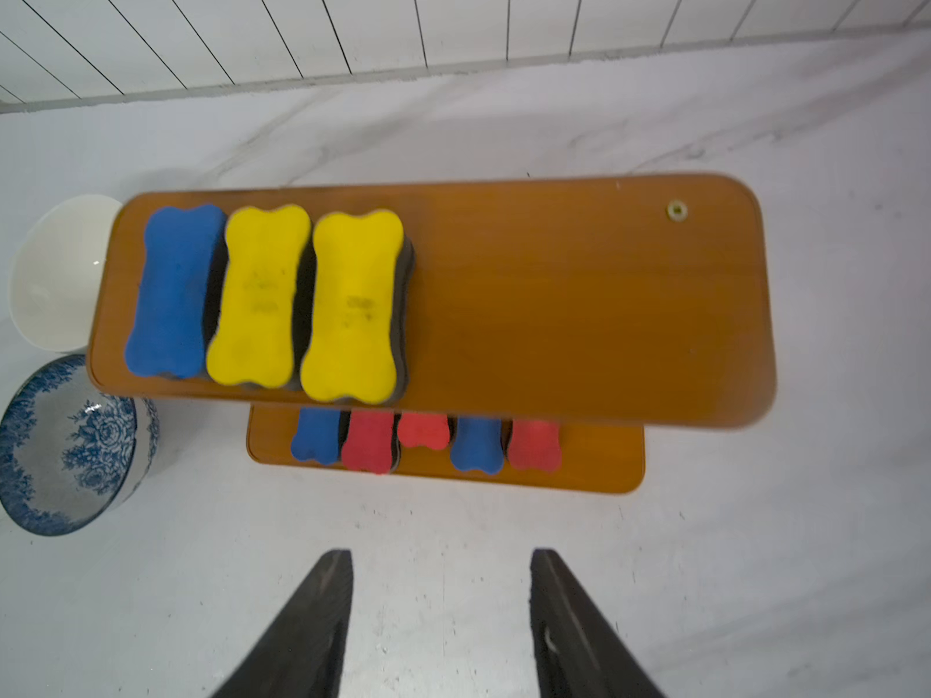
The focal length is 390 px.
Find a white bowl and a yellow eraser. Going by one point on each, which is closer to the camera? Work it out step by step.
White bowl: pixel (61, 255), depth ≈ 37.7 cm
Yellow eraser: pixel (266, 236), depth ≈ 16.4 cm
Depths: 16.4 < 37.7
Closer to the camera: yellow eraser
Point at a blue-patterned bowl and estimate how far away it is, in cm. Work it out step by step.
Position in the image: (77, 437)
Edge pixels: (5, 411), (131, 493)
Size in pixels = √((131 - 5)² + (493 - 411)²) = 150 px
Real size ≈ 11.3 cm
Depth = focal length · real size / size in pixels = 390 · 11.3 / 150 = 29.4 cm
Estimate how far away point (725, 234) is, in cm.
15.8
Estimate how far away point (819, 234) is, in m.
0.291
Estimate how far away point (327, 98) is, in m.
0.381
